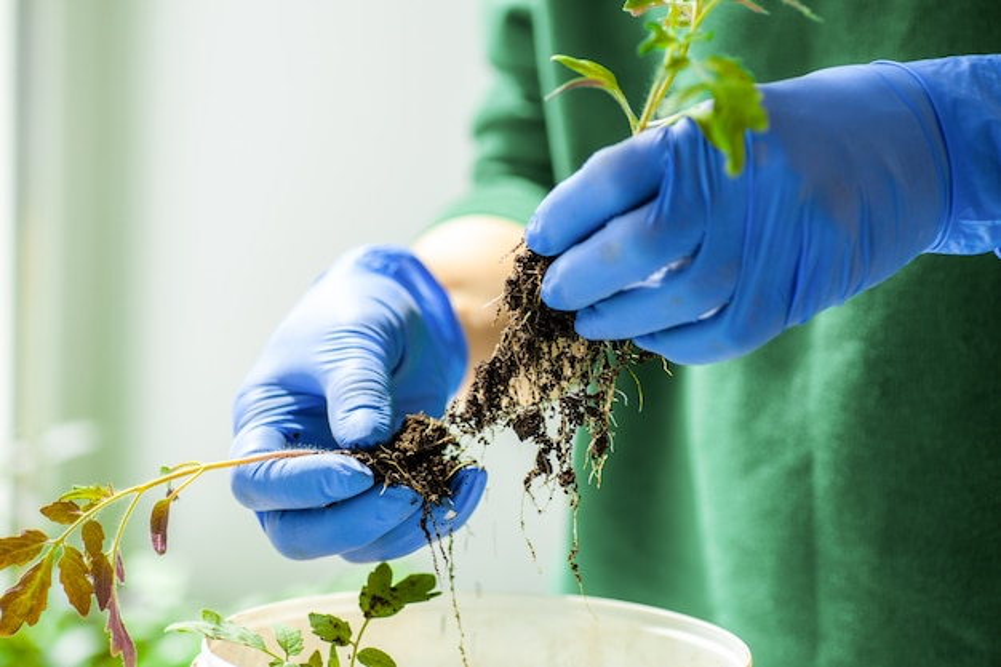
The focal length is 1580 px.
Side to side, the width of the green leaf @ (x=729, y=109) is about twenty-two millimetres.
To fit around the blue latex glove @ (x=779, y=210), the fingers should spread eighty-two millimetres.
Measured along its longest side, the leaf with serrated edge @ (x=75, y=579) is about twenty-five millimetres.
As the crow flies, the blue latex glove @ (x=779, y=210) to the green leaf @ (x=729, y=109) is eighty-five millimetres.
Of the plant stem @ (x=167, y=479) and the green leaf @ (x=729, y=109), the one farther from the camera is the plant stem.
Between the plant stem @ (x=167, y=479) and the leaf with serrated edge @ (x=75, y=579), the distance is forty-eight millimetres.
